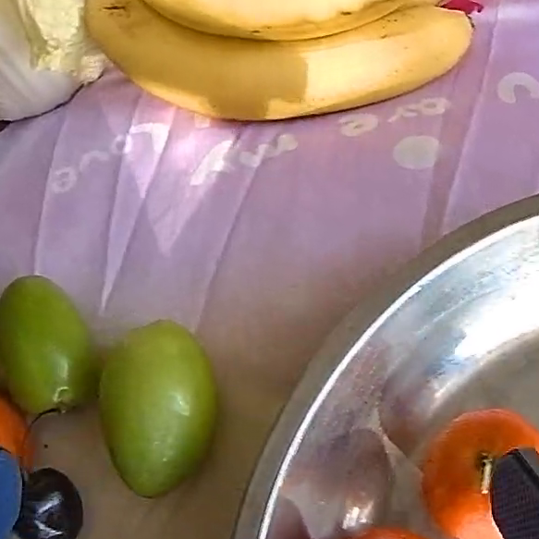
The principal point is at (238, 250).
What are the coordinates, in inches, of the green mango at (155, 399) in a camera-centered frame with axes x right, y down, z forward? (-1.1, 1.3, 6.2)
